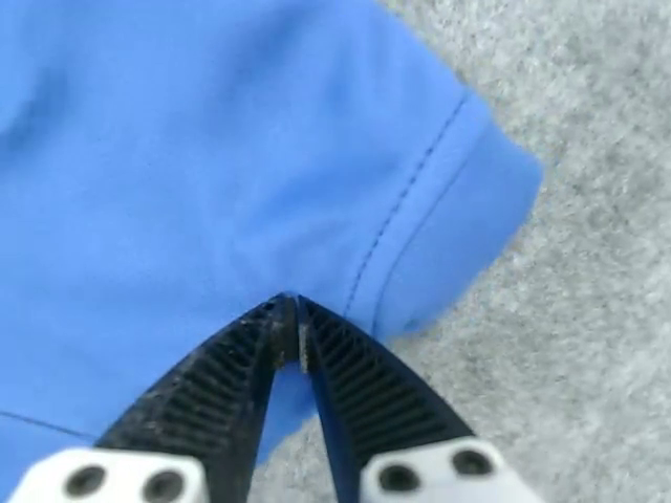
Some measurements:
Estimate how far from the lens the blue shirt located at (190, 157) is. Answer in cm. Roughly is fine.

About 12 cm.

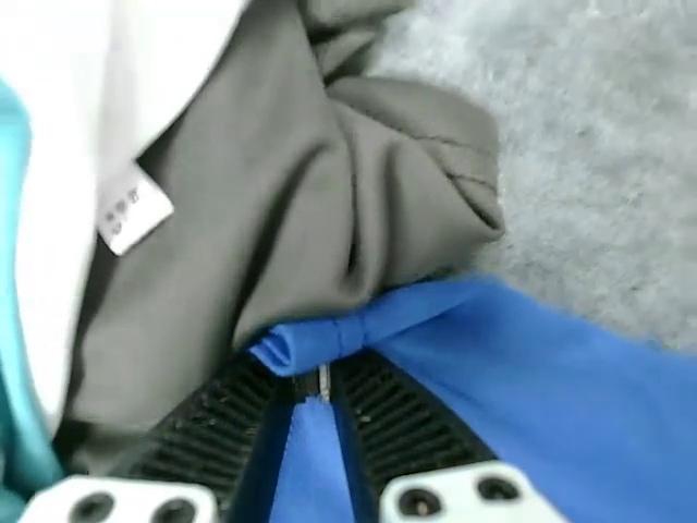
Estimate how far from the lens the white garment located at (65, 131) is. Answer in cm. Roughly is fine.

About 8 cm.

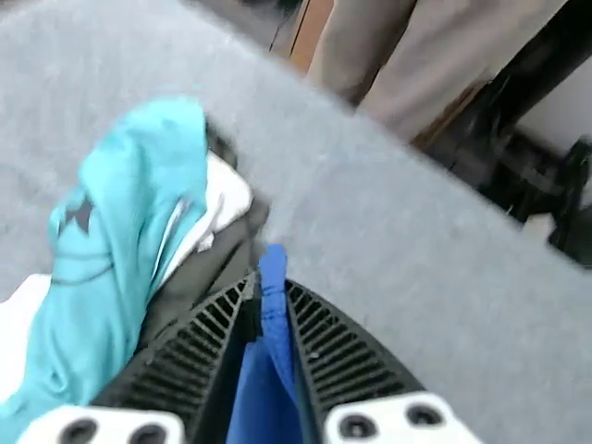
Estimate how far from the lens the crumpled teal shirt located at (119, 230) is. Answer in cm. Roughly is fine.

About 29 cm.

